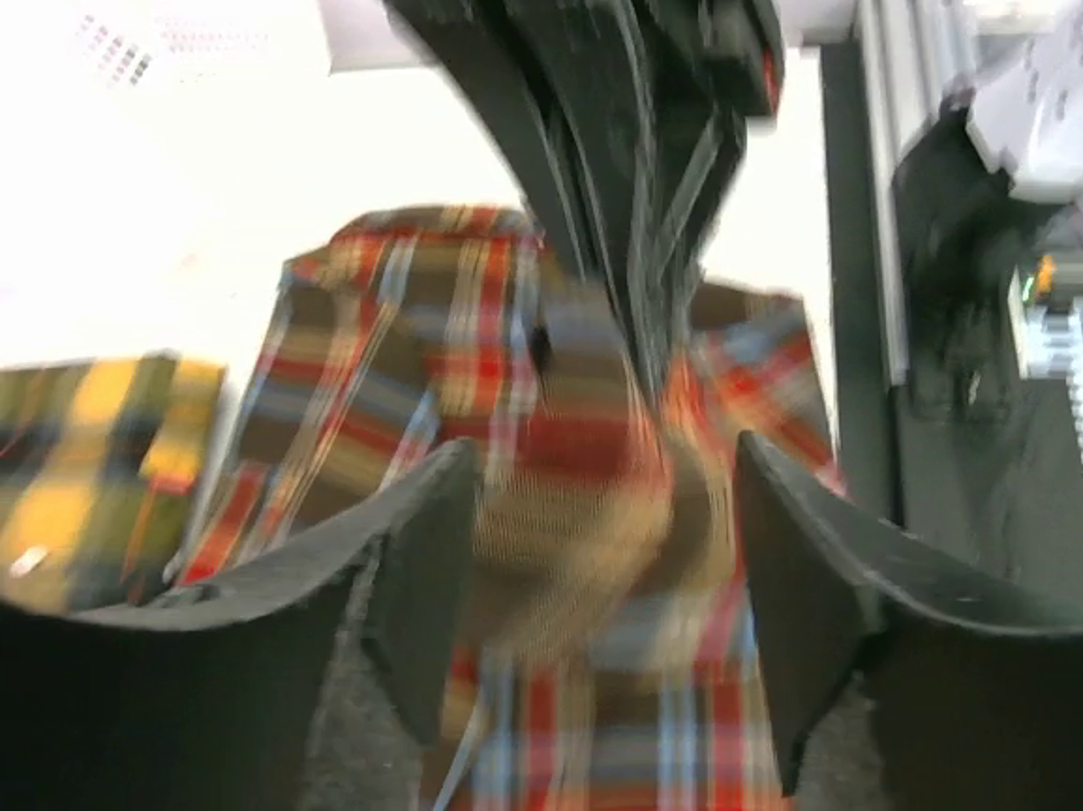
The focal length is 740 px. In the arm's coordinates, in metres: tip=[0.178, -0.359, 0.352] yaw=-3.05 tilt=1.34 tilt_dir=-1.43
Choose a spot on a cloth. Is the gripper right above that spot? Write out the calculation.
Cloth: at (607, 689)
Spot straight below the gripper: (628, 497)
Offset right in the image ≈ -0.064 m
Offset up in the image ≈ -0.031 m
Image right, in the arm's axes = (cos(yaw), sin(yaw)) = (cos(-3.05), sin(-3.05)) = (-0.996, -0.091)
Image up, in the arm's axes = (-sin(yaw), cos(yaw)) = (0.091, -0.996)
Move = offset right × image right + offset up × image up = -0.064 × (-0.996, -0.091) + (-0.031) × (0.091, -0.996) = (0.061, 0.037) m
Target = tip + move = (0.178, -0.359) + (0.061, 0.037) = (0.239, -0.322) m
Length of the move = √(0.061² + 0.037²) = 0.071 m
Lined up (within 0.02 m)? 0.071 ≥ 0.02, so no
